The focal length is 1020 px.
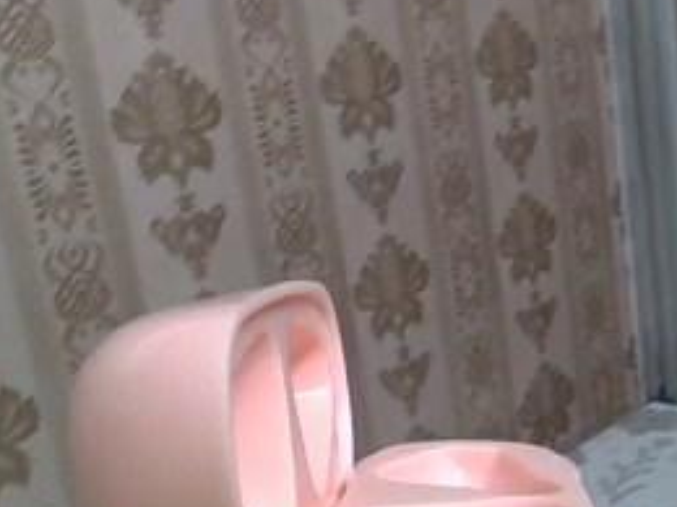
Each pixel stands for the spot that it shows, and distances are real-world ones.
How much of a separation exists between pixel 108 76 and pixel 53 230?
86mm

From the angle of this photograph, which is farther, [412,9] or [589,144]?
[589,144]

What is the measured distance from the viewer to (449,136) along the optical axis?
0.707 meters

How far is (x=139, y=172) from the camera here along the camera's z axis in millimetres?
562

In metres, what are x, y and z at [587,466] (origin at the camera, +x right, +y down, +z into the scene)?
(0.181, 0.155, 0.719)

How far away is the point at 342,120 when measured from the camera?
647 mm

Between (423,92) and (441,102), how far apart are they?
0.018 metres

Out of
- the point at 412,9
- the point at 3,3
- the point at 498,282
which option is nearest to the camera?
the point at 3,3

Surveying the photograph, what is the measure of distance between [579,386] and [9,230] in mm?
481

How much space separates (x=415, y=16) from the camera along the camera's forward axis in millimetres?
682

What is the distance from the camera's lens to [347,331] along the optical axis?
0.659 m

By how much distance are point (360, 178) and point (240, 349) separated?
58.3 cm

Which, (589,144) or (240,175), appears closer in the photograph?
(240,175)

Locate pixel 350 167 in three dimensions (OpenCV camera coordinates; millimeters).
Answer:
(9, -54, 652)

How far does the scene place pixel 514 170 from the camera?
751 millimetres

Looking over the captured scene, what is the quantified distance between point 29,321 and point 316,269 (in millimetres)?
180

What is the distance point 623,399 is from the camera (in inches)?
33.67

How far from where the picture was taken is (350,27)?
2.121 ft

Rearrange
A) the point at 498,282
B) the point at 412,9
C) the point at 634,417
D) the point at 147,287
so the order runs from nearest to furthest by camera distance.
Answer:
the point at 147,287 < the point at 412,9 < the point at 498,282 < the point at 634,417

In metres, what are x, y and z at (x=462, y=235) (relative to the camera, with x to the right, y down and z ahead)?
(0.089, -0.013, 0.720)

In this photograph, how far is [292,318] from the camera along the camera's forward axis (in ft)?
0.298

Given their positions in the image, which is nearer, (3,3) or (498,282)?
(3,3)

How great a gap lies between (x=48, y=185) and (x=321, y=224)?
0.176 m
